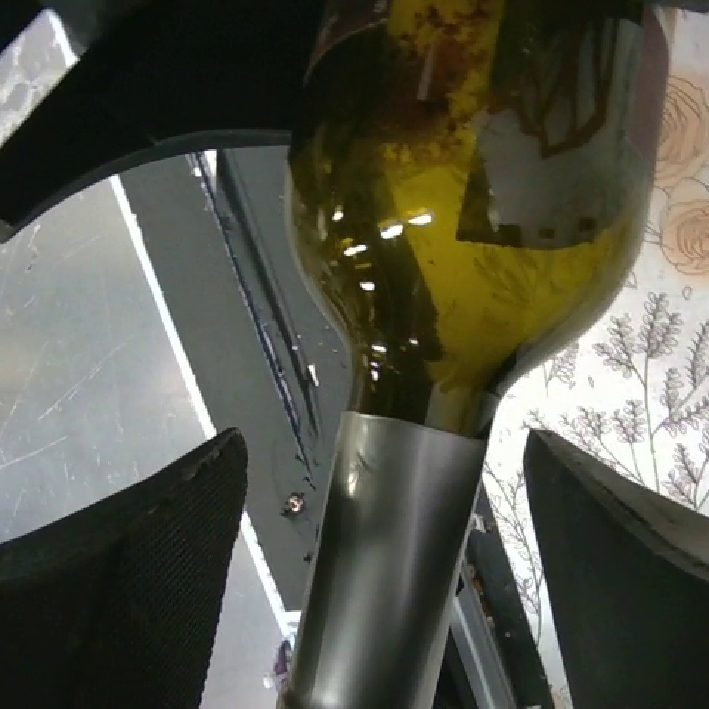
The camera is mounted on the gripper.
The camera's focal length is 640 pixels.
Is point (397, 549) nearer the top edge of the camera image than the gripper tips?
no
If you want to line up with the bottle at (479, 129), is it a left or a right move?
right
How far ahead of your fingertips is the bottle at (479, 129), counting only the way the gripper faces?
0.6 in
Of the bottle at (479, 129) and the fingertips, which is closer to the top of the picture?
the bottle at (479, 129)
